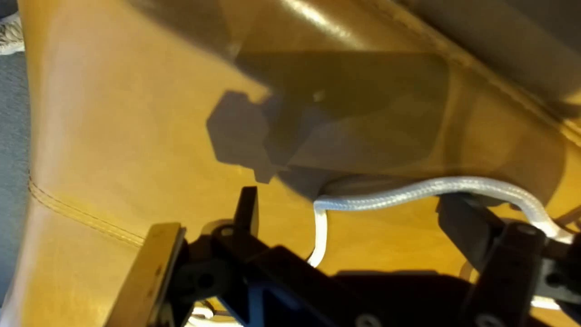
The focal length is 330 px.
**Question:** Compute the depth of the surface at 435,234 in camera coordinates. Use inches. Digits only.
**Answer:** 7.6

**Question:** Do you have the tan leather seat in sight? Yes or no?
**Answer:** Yes.

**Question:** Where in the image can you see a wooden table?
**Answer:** No wooden table visible.

